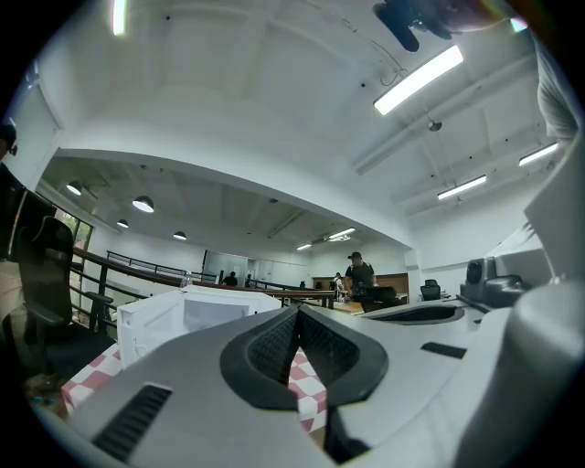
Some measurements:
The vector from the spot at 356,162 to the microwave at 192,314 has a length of 3.53 m.
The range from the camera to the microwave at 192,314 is 0.52 m.
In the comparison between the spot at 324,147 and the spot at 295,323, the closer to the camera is the spot at 295,323.
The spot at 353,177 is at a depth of 2.62 m.
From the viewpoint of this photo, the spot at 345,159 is 2.66 m away.
